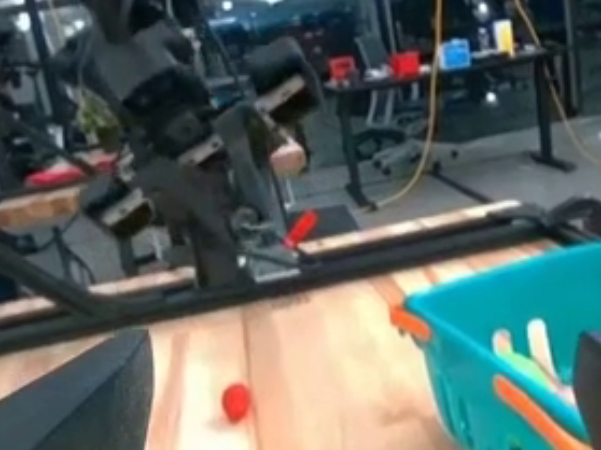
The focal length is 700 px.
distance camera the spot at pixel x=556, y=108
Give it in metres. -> 5.19 m.
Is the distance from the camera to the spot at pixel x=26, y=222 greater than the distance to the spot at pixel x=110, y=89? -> Yes.
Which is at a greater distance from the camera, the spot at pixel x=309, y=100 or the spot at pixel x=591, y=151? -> The spot at pixel x=591, y=151.
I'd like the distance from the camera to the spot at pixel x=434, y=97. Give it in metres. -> 4.77 m.
